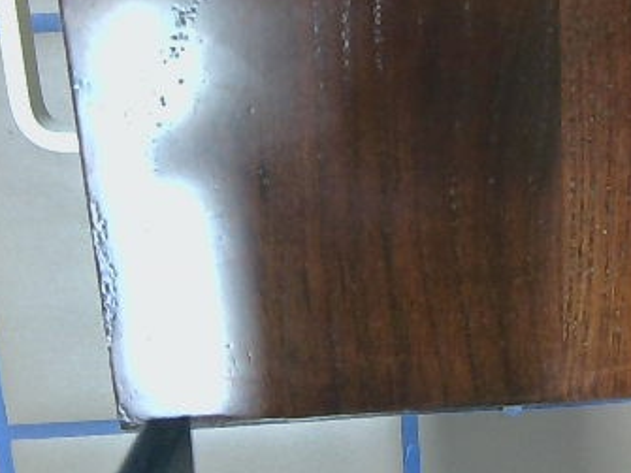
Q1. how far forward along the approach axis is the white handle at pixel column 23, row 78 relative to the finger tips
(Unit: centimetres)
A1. 17.8

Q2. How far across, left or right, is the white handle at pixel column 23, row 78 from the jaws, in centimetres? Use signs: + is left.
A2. +15.2

